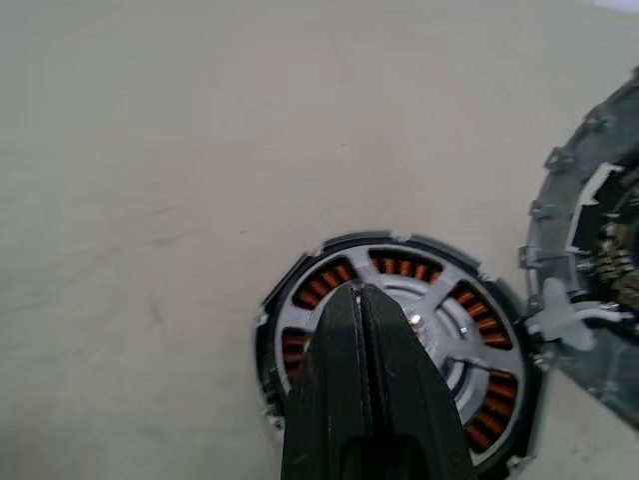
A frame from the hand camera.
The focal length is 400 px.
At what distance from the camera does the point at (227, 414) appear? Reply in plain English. Estimated at 12.9cm.
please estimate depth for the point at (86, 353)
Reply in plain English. Roughly 14.2cm.
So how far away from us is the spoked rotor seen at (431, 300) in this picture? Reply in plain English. Close to 13.4cm.
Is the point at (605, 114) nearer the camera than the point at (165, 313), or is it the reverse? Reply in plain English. Looks like the point at (605, 114).
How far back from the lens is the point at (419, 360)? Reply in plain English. About 7.1cm.
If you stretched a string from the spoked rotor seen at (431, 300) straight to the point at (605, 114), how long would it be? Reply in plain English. About 7.4cm.
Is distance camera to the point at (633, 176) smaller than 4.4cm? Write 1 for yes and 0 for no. 0
